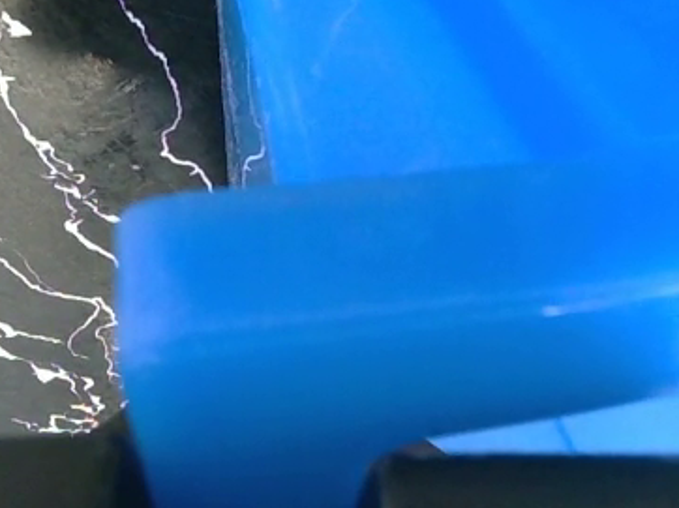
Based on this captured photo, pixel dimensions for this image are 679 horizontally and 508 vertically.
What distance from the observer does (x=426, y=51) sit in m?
0.085

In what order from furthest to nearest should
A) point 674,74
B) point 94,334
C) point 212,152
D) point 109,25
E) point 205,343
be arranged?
point 94,334 > point 212,152 > point 109,25 > point 674,74 > point 205,343

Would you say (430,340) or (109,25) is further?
(109,25)

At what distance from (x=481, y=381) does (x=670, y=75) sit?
1.44 inches

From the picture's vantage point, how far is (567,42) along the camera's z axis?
73 mm

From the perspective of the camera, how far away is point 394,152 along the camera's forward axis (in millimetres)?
73

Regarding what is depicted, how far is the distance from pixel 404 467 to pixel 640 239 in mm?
24

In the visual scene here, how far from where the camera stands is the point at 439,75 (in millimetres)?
82

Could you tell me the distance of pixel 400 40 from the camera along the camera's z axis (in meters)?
0.086

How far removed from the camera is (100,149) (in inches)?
6.91

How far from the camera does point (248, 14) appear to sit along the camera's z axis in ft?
0.300

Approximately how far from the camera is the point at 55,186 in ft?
0.587

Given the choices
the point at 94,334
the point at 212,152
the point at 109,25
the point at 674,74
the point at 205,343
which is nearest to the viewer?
the point at 205,343

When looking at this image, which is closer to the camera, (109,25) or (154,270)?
(154,270)

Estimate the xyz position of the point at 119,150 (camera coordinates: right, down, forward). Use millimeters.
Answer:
(-55, -26, 177)

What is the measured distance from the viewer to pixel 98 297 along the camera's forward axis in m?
0.207

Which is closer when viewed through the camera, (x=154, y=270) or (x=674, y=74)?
(x=154, y=270)

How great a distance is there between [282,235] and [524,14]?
0.135 feet

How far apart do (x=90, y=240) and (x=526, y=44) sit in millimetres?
147

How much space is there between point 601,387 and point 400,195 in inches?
0.86

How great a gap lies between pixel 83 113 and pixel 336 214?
133mm

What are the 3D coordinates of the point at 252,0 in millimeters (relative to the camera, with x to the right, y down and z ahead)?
(-11, -33, 93)

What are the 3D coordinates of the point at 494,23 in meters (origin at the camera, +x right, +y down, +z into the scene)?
(0.017, -0.025, 0.080)
